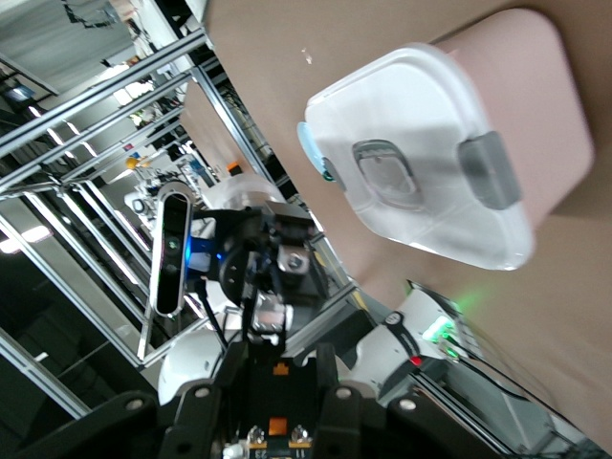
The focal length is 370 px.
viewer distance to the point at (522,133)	32 centimeters
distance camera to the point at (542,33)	32 centimeters
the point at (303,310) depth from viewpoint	25 centimeters
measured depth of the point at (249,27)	93 centimeters
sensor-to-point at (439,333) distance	94 centimeters
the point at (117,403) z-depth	11 centimeters
